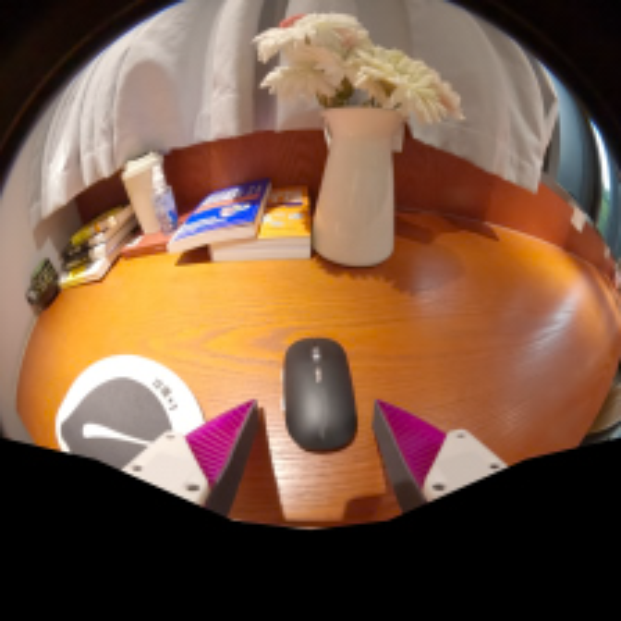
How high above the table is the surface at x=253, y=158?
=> 4.5in
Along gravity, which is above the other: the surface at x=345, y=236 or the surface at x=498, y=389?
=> the surface at x=345, y=236
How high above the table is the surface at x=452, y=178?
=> 3.9in
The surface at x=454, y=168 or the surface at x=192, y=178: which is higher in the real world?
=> the surface at x=454, y=168
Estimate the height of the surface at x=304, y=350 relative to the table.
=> 1.0in
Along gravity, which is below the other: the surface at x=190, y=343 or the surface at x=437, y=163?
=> the surface at x=190, y=343
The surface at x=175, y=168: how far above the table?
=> 5.0in
